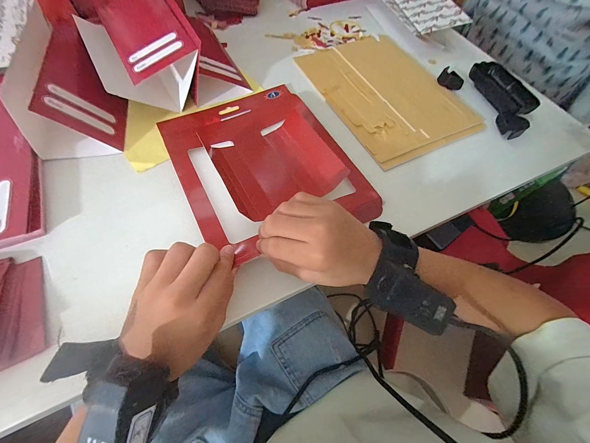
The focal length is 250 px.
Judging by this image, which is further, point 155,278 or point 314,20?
point 314,20

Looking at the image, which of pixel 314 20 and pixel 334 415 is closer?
pixel 334 415

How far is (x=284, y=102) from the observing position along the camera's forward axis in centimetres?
36.3

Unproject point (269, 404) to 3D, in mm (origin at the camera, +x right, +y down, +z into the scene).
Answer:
(-31, 216, 299)

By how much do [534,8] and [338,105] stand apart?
3.483 ft

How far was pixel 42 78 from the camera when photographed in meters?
0.268

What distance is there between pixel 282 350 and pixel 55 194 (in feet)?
1.078

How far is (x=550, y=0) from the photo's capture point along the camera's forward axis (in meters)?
0.830

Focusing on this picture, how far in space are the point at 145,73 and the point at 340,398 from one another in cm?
46.7

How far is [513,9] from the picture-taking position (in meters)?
0.903

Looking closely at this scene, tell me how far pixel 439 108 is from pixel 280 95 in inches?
9.47

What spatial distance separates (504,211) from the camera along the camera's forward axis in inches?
28.78

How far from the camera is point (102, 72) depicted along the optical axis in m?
0.300

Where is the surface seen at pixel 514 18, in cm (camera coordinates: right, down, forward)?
(79.6, -73.8, 91.9)

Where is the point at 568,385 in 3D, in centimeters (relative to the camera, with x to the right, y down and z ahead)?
(20.7, 12.4, 19.1)

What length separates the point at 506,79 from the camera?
406mm

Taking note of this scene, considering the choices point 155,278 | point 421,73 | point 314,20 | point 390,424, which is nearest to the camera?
point 155,278

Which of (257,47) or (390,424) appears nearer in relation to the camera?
(390,424)

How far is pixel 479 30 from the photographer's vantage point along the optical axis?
1.020 m

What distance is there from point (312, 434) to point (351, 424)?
47mm

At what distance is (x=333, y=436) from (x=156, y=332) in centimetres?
24.7

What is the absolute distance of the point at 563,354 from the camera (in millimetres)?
203

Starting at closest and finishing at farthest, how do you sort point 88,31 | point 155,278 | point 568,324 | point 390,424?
point 155,278 < point 568,324 < point 390,424 < point 88,31
